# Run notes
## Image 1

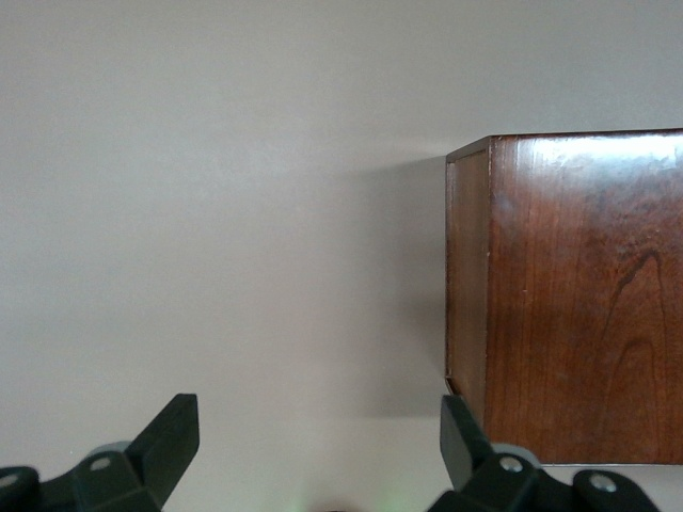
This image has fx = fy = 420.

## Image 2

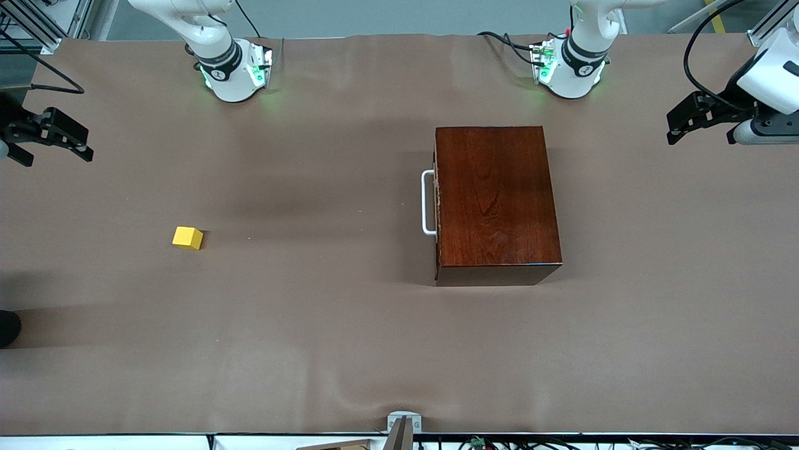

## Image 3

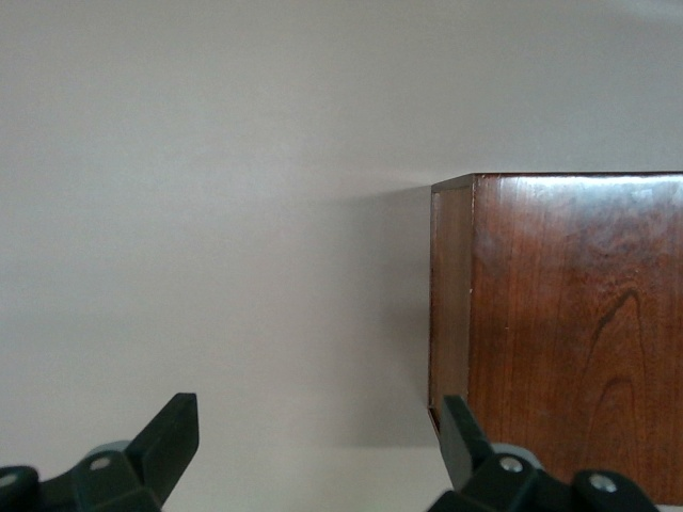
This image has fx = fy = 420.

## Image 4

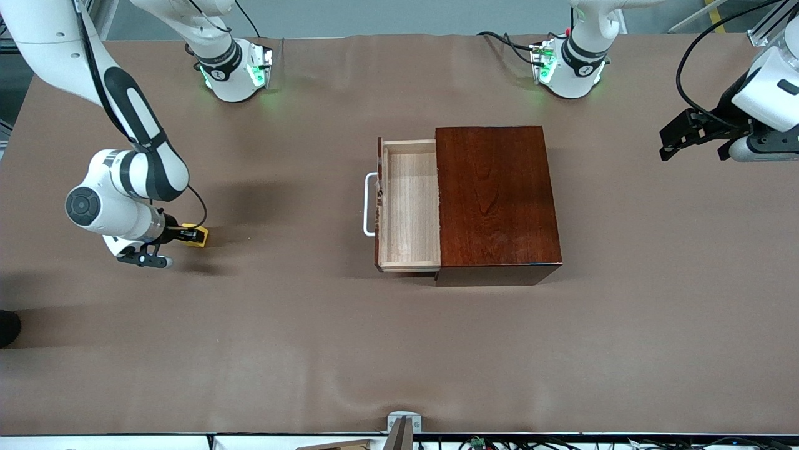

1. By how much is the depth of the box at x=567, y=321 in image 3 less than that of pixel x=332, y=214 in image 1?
210 millimetres
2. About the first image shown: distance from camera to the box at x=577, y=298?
405 millimetres
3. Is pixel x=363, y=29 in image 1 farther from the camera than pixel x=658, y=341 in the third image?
Yes
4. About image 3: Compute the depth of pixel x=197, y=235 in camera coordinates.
613 millimetres
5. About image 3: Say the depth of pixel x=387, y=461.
651 millimetres
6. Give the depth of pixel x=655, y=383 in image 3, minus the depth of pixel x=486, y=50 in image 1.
-160 millimetres
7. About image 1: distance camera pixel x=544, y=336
412 millimetres
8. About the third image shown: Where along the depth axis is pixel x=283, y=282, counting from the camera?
619 millimetres
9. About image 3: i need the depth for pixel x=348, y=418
643 millimetres
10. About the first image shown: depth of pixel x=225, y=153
607 millimetres
